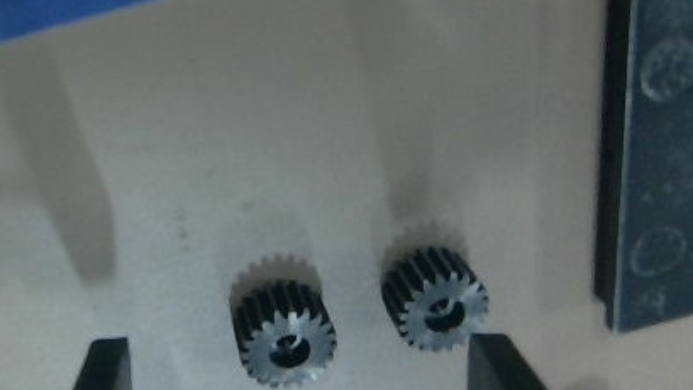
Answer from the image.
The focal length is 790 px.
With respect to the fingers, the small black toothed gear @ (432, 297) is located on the right.
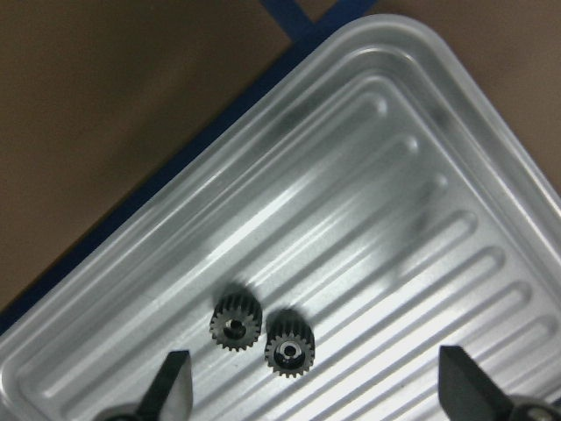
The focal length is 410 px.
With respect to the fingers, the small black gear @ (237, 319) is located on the left.
